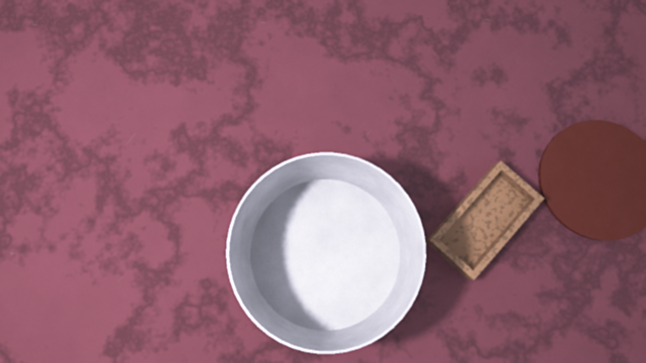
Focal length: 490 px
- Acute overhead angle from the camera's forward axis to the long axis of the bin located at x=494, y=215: 41 degrees
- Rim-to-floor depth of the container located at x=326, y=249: 2.7 in
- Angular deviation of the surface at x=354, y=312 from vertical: 90 degrees
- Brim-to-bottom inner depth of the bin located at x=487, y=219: 0.5 in
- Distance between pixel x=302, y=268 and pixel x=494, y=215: 6.2 in
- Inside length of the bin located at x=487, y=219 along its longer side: 2.9 in
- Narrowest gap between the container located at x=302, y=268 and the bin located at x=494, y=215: 0.8 in
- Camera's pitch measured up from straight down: 10 degrees
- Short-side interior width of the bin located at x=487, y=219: 1.3 in
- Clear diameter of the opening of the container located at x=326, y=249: 4.9 in
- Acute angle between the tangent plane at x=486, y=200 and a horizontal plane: 0 degrees
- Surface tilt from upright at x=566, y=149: 90 degrees
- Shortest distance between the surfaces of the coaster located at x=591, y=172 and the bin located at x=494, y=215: 0.3 in
